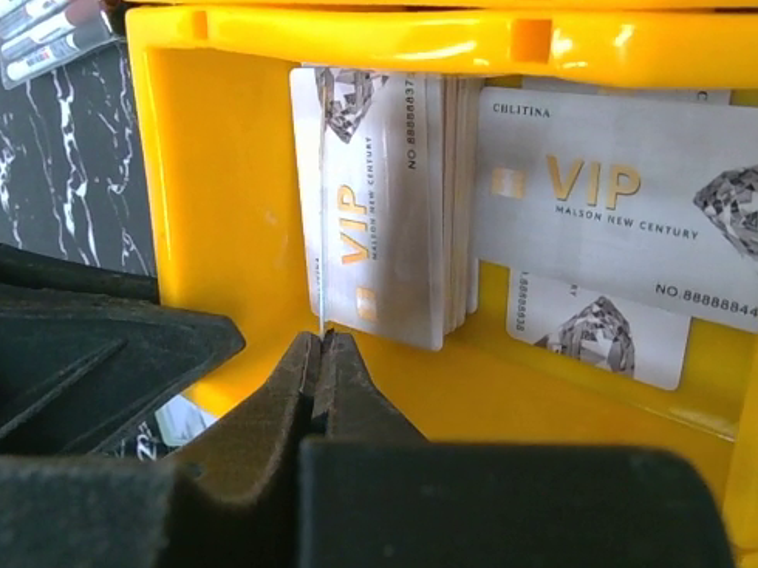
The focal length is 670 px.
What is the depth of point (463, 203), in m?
0.202
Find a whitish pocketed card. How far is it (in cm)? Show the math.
Position in the image: (604, 330)
Endpoints: (508, 303), (683, 355)
Span in pixels = sqrt((683 - 508)**2 + (355 - 303)**2) = 183 px
Actual span ~ 5.3 cm
Distance = focal length * actual span / span in pixels = 670 * 5.3 / 183 = 19.4 cm
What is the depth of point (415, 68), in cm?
12.3
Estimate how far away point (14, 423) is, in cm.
18.6
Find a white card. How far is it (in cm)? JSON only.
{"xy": [636, 191], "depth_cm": 17.6}
